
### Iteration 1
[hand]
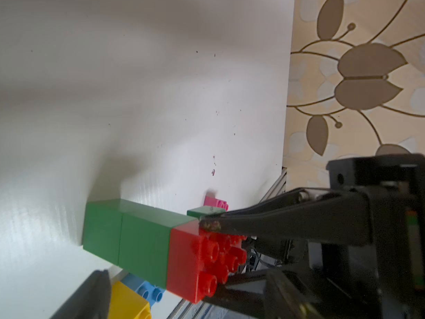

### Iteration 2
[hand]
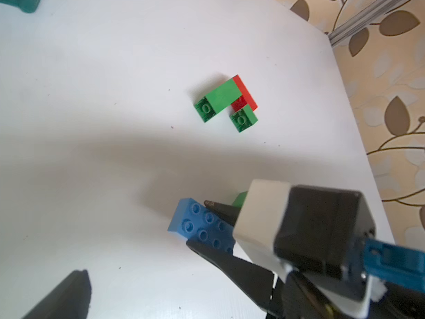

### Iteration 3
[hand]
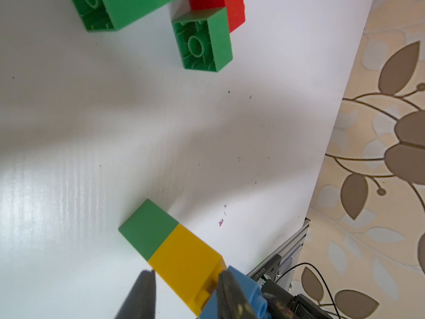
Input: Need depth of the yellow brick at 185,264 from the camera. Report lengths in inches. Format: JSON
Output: {"estimate_in": 5.5}
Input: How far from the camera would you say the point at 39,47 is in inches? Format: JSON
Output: {"estimate_in": 3.8}
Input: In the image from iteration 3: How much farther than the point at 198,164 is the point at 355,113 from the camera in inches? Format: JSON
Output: {"estimate_in": 15.5}
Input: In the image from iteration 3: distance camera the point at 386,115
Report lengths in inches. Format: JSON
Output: {"estimate_in": 22.7}
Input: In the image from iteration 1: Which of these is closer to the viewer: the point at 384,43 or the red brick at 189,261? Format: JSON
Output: {"estimate": "red brick at 189,261"}
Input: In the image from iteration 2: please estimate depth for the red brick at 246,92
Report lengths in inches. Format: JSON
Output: {"estimate_in": 15.3}
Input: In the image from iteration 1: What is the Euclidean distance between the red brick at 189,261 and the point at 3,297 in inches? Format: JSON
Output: {"estimate_in": 4.2}
